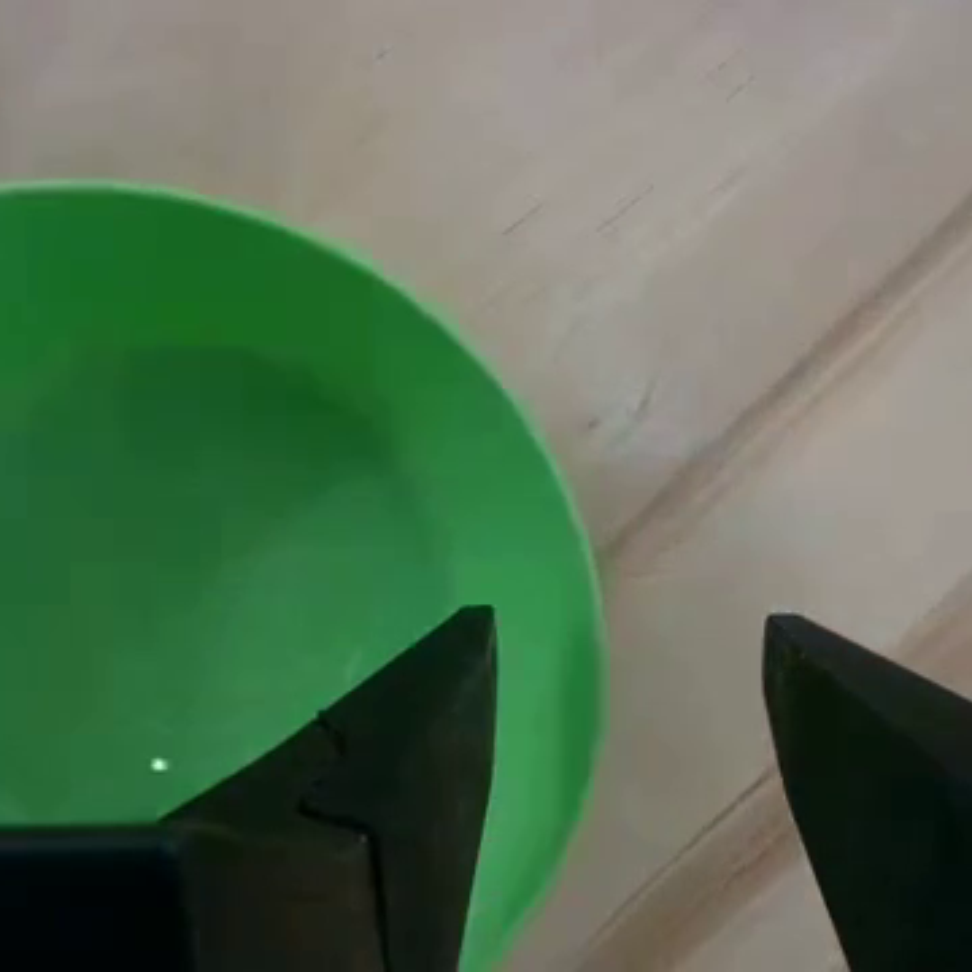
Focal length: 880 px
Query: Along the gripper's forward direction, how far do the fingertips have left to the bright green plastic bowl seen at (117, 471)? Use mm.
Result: Approx. 41mm.
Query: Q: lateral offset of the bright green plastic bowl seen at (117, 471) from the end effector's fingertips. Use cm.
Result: 8.3cm left or so.
